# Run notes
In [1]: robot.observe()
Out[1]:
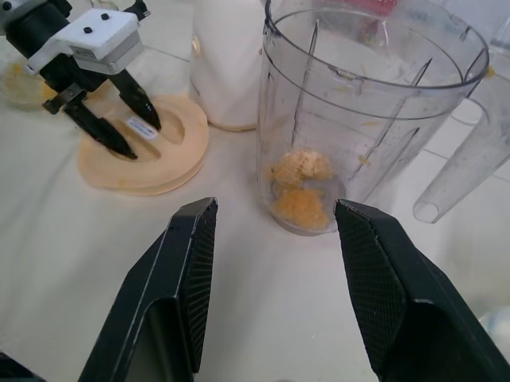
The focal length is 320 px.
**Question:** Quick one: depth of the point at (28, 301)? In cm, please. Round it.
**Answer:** 23 cm

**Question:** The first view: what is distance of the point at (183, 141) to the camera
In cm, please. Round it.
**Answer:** 32 cm

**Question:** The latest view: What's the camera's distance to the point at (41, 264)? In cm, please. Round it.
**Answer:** 25 cm

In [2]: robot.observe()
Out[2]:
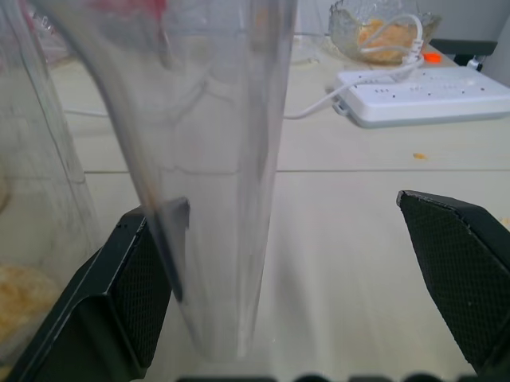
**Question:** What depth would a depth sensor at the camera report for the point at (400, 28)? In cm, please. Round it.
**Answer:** 47 cm

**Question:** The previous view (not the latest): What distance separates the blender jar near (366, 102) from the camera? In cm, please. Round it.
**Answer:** 15 cm

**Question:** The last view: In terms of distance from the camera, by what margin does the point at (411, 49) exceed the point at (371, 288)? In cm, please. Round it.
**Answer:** 27 cm

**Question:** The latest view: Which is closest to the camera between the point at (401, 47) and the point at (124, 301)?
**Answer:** The point at (124, 301)

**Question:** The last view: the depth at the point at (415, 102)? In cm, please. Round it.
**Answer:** 33 cm

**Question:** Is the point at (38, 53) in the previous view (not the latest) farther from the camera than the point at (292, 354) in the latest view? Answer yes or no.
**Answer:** Yes

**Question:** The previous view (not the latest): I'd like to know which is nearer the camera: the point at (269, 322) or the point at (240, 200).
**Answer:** The point at (269, 322)

